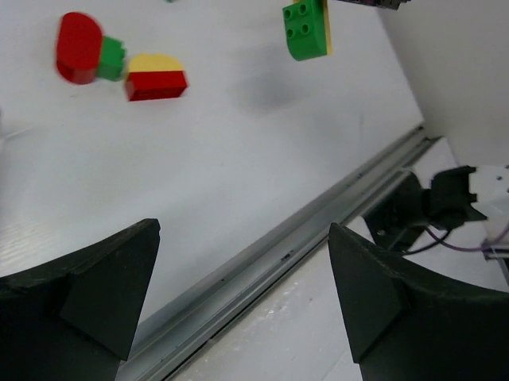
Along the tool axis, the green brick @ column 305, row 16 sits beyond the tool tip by 0.22 m.
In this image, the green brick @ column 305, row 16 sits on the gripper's right.
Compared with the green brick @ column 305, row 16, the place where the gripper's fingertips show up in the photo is lower.
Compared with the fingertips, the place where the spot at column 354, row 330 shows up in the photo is lower.
